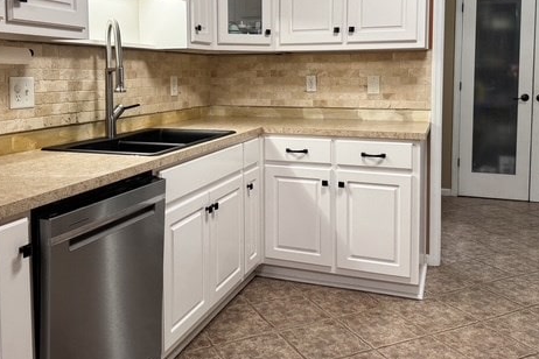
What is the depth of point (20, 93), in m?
2.080
